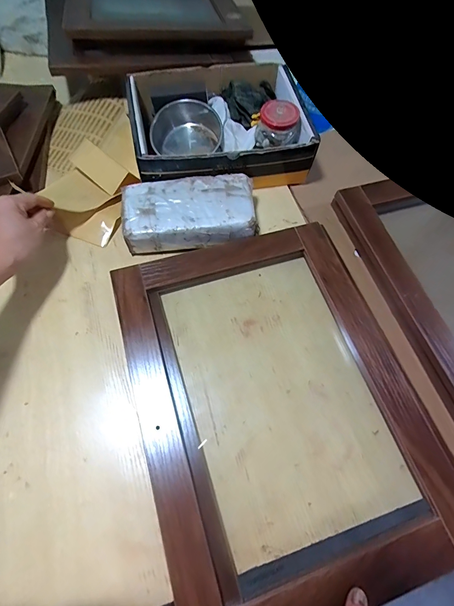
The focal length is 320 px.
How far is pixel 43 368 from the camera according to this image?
443mm

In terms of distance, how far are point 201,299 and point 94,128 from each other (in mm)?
436

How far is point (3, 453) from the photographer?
1.305ft

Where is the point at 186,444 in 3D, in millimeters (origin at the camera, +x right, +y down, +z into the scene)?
(-50, 176, 396)

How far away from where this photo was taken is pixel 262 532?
0.372 metres

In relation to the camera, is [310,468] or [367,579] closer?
[367,579]

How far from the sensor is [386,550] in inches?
13.55

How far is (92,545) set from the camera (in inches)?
14.41

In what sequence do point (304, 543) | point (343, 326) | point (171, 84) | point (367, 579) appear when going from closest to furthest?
point (367, 579) → point (304, 543) → point (343, 326) → point (171, 84)

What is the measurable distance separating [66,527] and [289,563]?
0.854ft

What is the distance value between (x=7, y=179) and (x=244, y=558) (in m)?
0.624

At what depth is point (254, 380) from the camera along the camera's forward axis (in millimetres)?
448

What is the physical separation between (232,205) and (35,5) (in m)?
0.887

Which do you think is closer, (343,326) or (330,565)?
(330,565)

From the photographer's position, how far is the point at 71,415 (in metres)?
0.422

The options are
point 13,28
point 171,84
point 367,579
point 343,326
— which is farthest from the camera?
point 13,28

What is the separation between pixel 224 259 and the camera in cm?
48.8

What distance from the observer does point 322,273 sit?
1.630ft

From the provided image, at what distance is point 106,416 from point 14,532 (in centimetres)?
15.4

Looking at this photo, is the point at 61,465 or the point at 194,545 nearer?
the point at 194,545

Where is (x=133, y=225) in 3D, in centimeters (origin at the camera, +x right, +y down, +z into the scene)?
(-14.3, -11.7, 48.4)

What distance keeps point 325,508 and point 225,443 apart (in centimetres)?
14.2

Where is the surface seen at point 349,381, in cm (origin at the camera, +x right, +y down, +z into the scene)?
(17.5, 11.2, 45.3)
